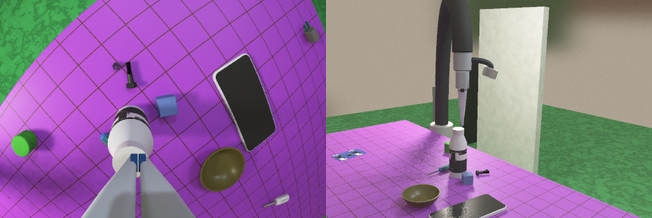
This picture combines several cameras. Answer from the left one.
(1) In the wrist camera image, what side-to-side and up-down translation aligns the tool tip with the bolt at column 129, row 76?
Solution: left 11 mm and up 52 mm
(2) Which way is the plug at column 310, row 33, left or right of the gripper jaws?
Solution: right
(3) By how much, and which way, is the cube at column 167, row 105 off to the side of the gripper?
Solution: right 38 mm
